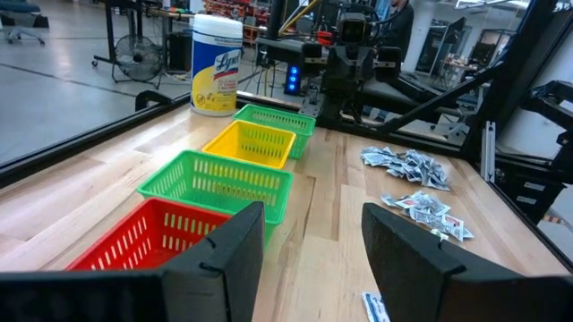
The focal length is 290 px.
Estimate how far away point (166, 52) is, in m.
3.258
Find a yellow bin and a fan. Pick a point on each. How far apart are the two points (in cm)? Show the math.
Yellow bin: at (249, 142), depth ≈ 50.0 cm
Fan: at (138, 54), depth ≈ 316.5 cm
Offset across the image ≈ 197.3 cm
Depth offset = 316.5 − 50.0 = 266.5 cm
Straight-line distance = √(offset across the image² + depth offset²) = √(197.3² + 266.5²) = 331.6 cm
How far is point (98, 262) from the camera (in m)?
0.219
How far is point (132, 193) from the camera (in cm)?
34.7
